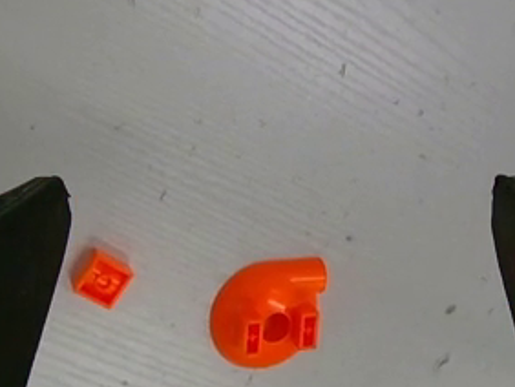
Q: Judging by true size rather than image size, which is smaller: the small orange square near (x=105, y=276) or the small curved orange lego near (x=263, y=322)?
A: The small orange square.
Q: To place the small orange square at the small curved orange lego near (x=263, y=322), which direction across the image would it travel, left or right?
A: Right.
